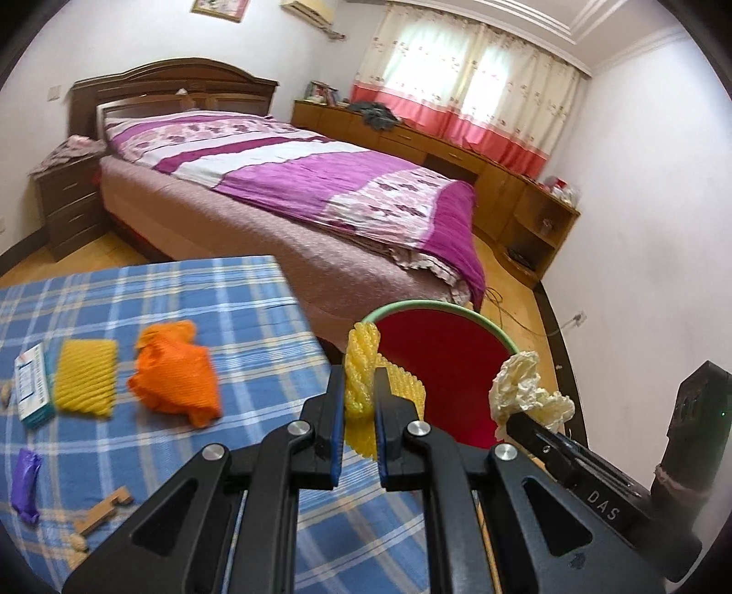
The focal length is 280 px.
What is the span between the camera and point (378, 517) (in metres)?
0.185

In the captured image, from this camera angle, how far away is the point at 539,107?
6.773 ft

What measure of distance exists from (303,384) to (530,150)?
3.378 m

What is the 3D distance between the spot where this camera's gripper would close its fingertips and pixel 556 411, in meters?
0.140

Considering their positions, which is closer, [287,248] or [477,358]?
[477,358]

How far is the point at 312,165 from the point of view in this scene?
1.207 m

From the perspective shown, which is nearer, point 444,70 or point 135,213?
point 135,213

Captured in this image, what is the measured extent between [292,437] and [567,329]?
1.868 metres

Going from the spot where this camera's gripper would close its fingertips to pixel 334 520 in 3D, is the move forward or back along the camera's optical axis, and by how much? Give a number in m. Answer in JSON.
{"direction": "forward", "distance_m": 0.044}

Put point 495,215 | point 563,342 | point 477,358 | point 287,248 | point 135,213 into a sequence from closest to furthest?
point 477,358 → point 287,248 → point 135,213 → point 563,342 → point 495,215

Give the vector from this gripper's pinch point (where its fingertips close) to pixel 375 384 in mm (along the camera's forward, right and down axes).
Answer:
(-24, 5, -3)

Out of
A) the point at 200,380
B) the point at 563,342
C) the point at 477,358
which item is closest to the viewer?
the point at 200,380

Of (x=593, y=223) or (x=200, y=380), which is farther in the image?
(x=593, y=223)

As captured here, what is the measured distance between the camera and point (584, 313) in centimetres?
128.3

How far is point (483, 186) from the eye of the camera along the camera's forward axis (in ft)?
8.171

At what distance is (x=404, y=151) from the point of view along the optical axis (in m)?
2.649

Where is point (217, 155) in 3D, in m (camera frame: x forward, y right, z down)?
(1.026, -0.662, -0.667)

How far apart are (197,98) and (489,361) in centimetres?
246.0

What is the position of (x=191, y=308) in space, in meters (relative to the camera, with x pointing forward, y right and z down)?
(0.299, -0.210, 0.008)

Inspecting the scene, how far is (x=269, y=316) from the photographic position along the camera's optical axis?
333mm

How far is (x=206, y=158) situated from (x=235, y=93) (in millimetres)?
1552

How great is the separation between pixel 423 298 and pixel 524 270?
1924 millimetres

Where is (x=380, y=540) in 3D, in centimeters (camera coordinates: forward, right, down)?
(16.7, 1.4, 19.4)

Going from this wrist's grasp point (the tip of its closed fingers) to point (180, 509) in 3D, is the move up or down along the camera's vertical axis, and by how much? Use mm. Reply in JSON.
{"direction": "down", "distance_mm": 16}

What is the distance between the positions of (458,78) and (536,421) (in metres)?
3.431

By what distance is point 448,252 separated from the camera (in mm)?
685

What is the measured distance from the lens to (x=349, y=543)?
16.1cm
